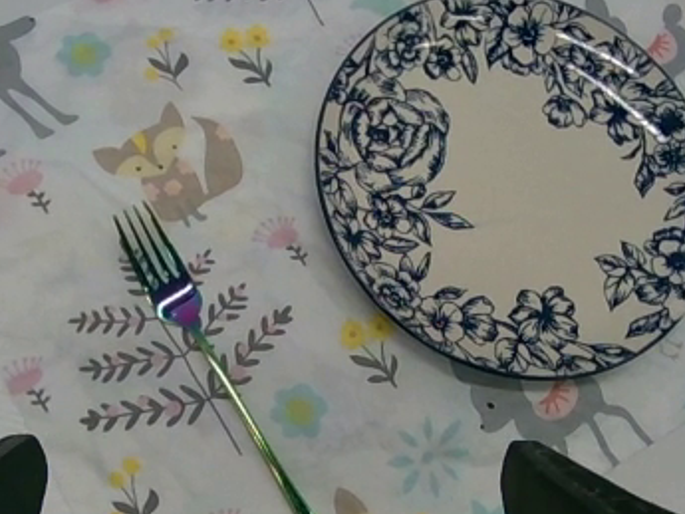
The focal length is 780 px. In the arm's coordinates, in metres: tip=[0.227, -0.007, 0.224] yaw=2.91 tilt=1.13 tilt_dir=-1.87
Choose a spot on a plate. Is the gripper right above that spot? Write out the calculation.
Plate: at (515, 169)
Spot straight below the gripper: (220, 512)
Gap right in the image ≈ 0.150 m
Gap up in the image ≈ 0.180 m
Image right, in the arm's axes = (cos(yaw), sin(yaw)) = (cos(2.91), sin(2.91)) = (-0.973, 0.230)
Image up, in the arm's axes = (-sin(yaw), cos(yaw)) = (-0.230, -0.973)
Move = gap right × image right + gap up × image up = 0.150 × (-0.973, 0.230) + 0.180 × (-0.230, -0.973) = (-0.187, -0.141) m
Target = tip + move = (0.227, -0.007) + (-0.187, -0.141) = (0.040, -0.148) m
Distance to move = √((-0.187)² + (-0.141)²) = 0.234 m
Lined up (within 0.02 m)? 0.234 ≥ 0.02, so no
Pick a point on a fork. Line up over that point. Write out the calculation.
Fork: at (161, 272)
Spot straight below the gripper: (220, 512)
Gap right in the image ≈ -0.032 m
Gap up in the image ≈ 0.113 m
Image right, in the arm's axes = (cos(yaw), sin(yaw)) = (cos(2.91), sin(2.91)) = (-0.973, 0.230)
Image up, in the arm's axes = (-sin(yaw), cos(yaw)) = (-0.230, -0.973)
Move = gap right × image right + gap up × image up = -0.032 × (-0.973, 0.230) + 0.113 × (-0.230, -0.973) = (0.005, -0.117) m
Target = tip + move = (0.227, -0.007) + (0.005, -0.117) = (0.232, -0.124) m
Distance to move = √(0.005² + (-0.117)²) = 0.117 m
Already lined up (within 0.02 m)? 0.117 ≥ 0.02, so no
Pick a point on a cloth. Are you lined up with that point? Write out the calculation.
Cloth: at (171, 86)
Spot straight below the gripper: (220, 512)
Gap right in the image ≈ -0.032 m
Gap up in the image ≈ 0.214 m
Image right, in the arm's axes = (cos(yaw), sin(yaw)) = (cos(2.91), sin(2.91)) = (-0.973, 0.230)
Image up, in the arm's axes = (-sin(yaw), cos(yaw)) = (-0.230, -0.973)
Move = gap right × image right + gap up × image up = -0.032 × (-0.973, 0.230) + 0.214 × (-0.230, -0.973) = (-0.018, -0.216) m
Target = tip + move = (0.227, -0.007) + (-0.018, -0.216) = (0.209, -0.223) m
Distance to move = √((-0.018)² + (-0.216)²) = 0.217 m
Lined up (within 0.02 m)? 0.217 ≥ 0.02, so no
